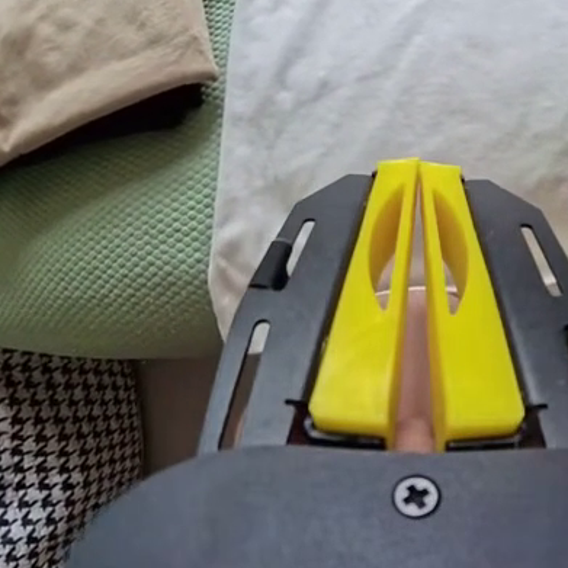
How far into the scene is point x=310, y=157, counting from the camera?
Looking through the camera, point x=310, y=157 is about 25.3 centimeters away.
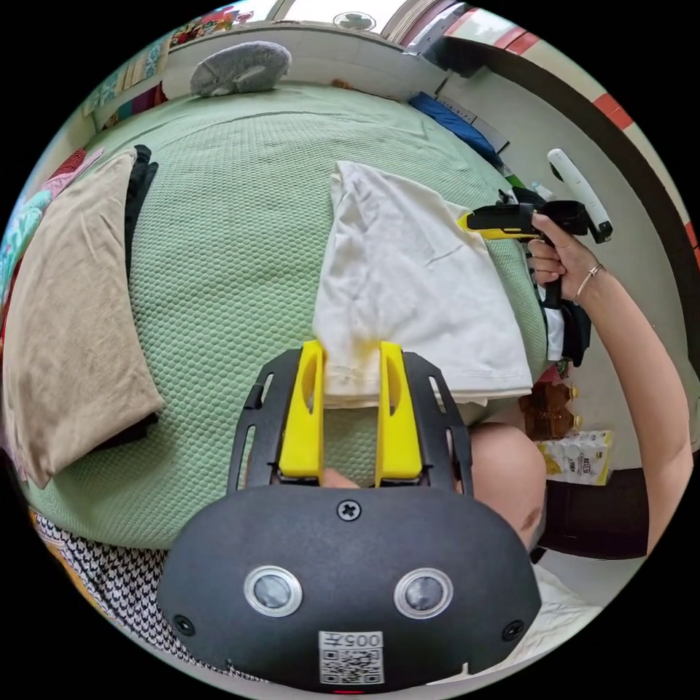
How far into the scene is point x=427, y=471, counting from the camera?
Looking through the camera, point x=427, y=471 is about 6.2 centimeters away.
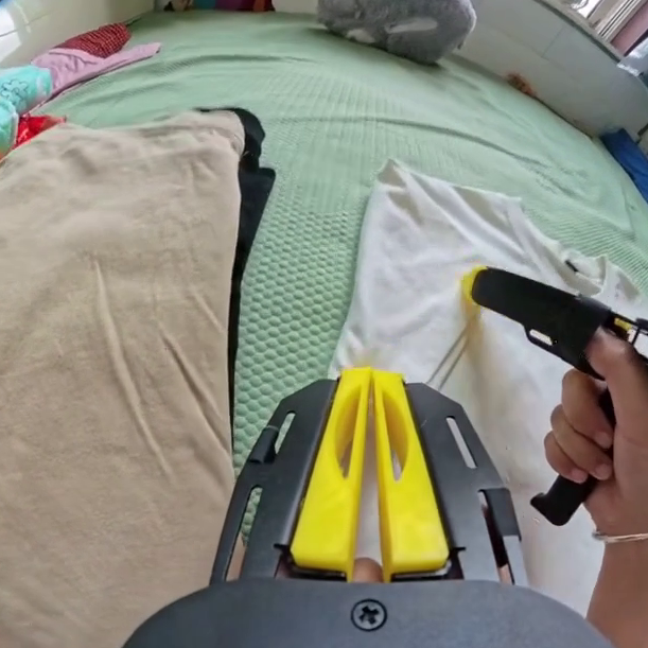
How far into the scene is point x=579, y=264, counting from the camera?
Looking through the camera, point x=579, y=264 is about 27.9 centimeters away.
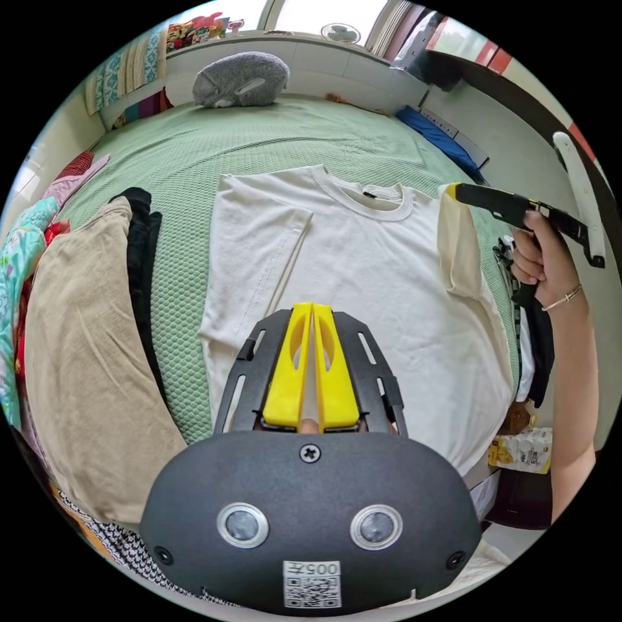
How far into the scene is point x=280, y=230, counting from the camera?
Looking through the camera, point x=280, y=230 is about 21.4 centimeters away.
